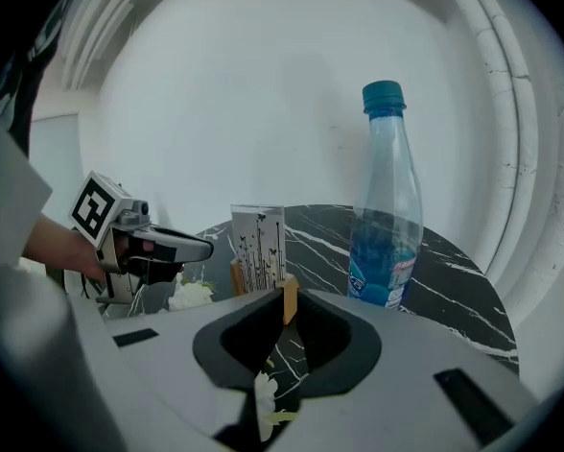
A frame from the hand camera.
Question: Which one is more distant from the lens: the point at (394, 202) or the point at (335, 183)?
Answer: The point at (335, 183)

Question: Which one is more distant from the lens: the point at (364, 260) or the point at (189, 139)?
Answer: The point at (189, 139)

Question: Which one is more distant from the lens: the point at (256, 196) or the point at (309, 182)?
Answer: The point at (256, 196)

Question: Please report the distance between the lens and the point at (307, 280). I need it in millimetres.
Answer: 220 mm

Question: Give an estimate of the distance between the point at (364, 260) and the point at (335, 183). I need it in millimetres.
Answer: 460 mm

Question: Using depth, how far is the point at (256, 196) from the point at (307, 280) in millimetres?
Answer: 493 mm

